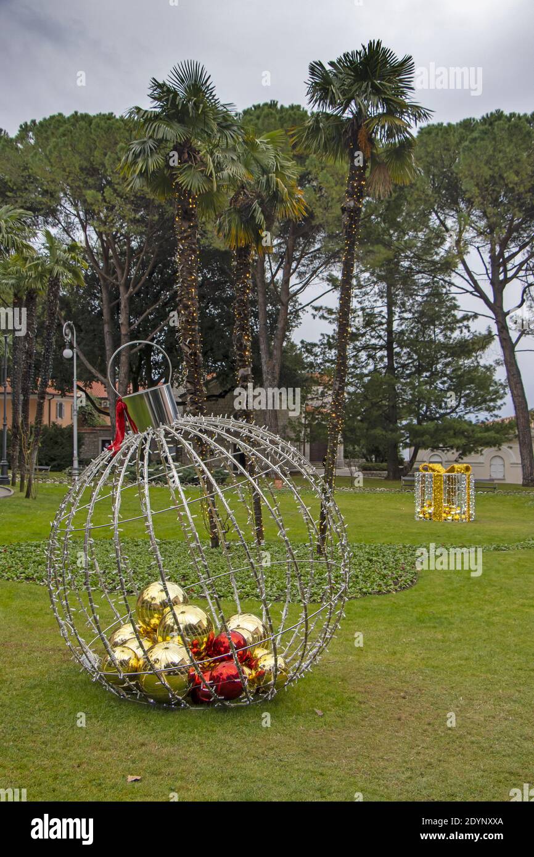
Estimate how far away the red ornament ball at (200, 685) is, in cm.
545.7
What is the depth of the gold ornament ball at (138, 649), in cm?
563.7
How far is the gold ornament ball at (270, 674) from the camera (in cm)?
553.1
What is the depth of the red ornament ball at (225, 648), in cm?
550.0
